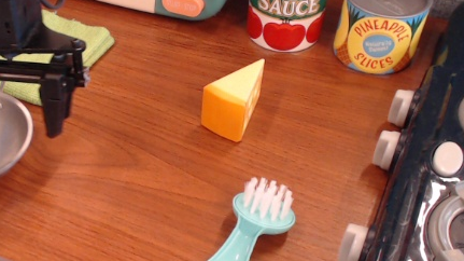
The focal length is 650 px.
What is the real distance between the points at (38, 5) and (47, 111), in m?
0.068
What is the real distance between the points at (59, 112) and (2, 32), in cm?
6.1
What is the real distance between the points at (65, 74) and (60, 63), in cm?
0.8
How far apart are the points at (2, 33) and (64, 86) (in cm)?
4.8
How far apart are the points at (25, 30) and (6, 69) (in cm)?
2.9
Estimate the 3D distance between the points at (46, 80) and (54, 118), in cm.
2.9
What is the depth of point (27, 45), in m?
0.400
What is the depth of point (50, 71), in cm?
40.3
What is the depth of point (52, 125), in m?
0.426
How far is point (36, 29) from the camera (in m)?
0.416
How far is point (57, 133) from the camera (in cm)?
43.0
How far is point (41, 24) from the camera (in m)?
0.422
